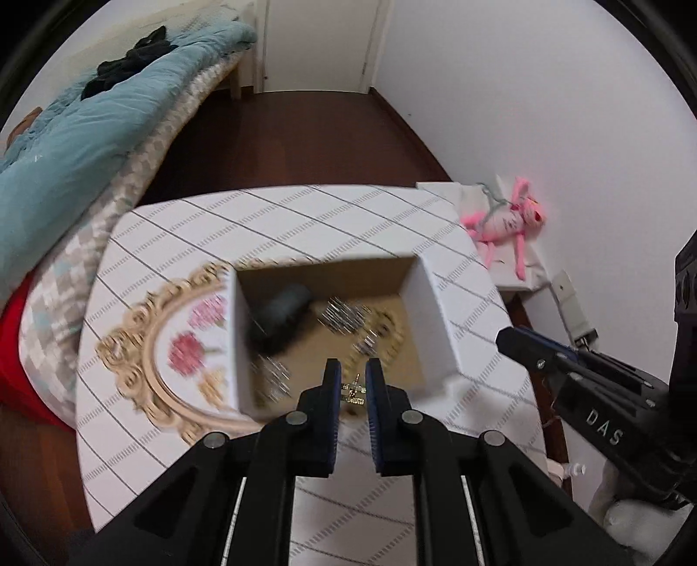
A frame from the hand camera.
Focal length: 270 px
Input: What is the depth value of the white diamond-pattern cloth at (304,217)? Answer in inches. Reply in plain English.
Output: The camera is separated from the white diamond-pattern cloth at (304,217) by 13 in.
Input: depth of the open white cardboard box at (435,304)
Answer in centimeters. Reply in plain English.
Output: In this image, the depth of the open white cardboard box at (435,304) is roughly 22 cm.
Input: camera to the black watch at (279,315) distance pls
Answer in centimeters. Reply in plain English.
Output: In this image, the depth of the black watch at (279,315) is roughly 21 cm.
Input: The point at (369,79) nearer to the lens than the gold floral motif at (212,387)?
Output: No.
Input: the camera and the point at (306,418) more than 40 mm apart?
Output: Yes.
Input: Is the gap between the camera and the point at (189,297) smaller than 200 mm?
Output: No.
